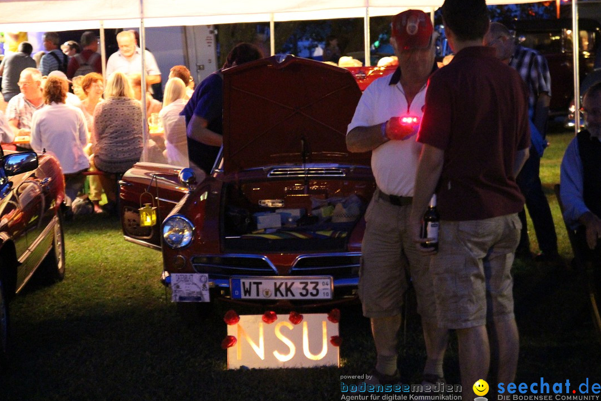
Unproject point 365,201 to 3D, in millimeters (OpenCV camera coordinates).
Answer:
(454, 6, 5442)

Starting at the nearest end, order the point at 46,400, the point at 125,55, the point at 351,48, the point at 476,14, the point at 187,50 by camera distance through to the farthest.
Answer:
1. the point at 476,14
2. the point at 46,400
3. the point at 125,55
4. the point at 187,50
5. the point at 351,48

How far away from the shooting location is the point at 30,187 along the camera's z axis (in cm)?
569

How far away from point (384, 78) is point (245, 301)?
1.72 meters

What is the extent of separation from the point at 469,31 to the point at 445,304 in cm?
111

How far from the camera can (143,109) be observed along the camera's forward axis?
9554mm

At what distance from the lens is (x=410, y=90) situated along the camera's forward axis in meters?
3.64

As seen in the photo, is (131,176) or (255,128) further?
(131,176)

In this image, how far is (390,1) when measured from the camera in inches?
352

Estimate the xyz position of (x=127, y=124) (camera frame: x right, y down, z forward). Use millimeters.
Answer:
(-2136, -933, 9640)

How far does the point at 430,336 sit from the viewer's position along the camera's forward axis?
12.7 ft

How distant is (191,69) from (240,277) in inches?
417

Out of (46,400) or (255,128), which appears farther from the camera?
(255,128)

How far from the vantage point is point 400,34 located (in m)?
3.53

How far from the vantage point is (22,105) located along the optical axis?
1080 centimetres

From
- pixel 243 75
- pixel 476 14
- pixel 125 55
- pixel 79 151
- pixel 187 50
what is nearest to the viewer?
pixel 476 14

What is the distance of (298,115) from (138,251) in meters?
2.92

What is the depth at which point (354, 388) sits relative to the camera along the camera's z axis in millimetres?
4047

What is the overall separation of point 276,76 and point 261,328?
1877 millimetres

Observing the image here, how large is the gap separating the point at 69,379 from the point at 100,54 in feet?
34.0

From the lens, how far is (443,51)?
19189 mm

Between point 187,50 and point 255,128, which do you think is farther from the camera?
point 187,50

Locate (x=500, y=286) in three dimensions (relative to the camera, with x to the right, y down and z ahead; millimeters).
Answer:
(849, 366, 3317)
